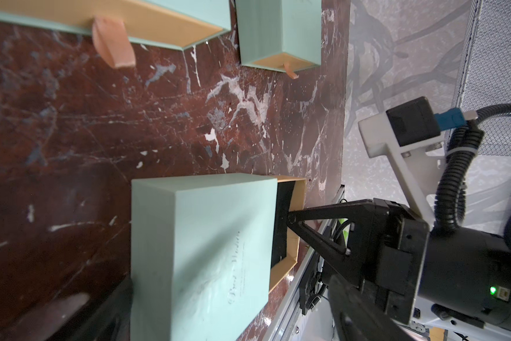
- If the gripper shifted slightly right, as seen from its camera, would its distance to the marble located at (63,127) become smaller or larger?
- Larger.
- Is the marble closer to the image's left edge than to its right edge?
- Yes.
